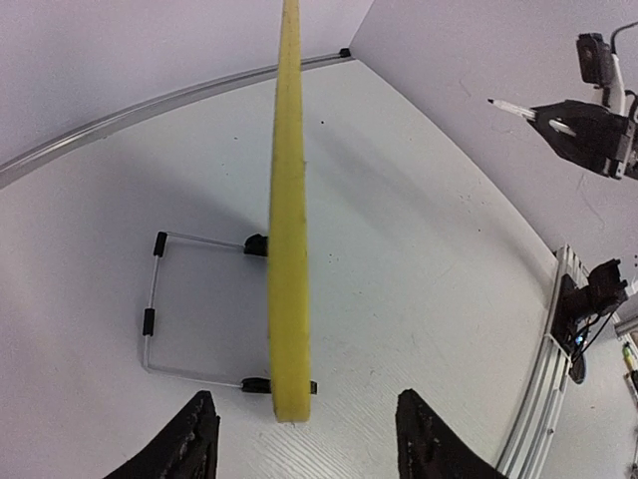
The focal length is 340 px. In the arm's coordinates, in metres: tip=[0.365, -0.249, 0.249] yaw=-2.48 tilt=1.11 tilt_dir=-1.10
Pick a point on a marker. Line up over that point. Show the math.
Marker: at (508, 107)
Going straight down, the gripper lands at: (219, 429)
Error right in the image ≈ 0.189 m
Error up in the image ≈ 0.242 m
Image right, in the arm's axes = (cos(yaw), sin(yaw)) = (cos(-2.48), sin(-2.48)) = (-0.789, -0.614)
Image up, in the arm's axes = (-sin(yaw), cos(yaw)) = (0.614, -0.789)
Move = error right × image right + error up × image up = 0.189 × (-0.789, -0.614) + 0.242 × (0.614, -0.789) = (-0.001, -0.307) m
Target = tip + move = (0.365, -0.249) + (-0.001, -0.307) = (0.364, -0.556) m
Distance to move = √((-0.001)² + (-0.307)²) = 0.307 m
Lined up already (within 0.02 m)? 0.307 ≥ 0.02, so no
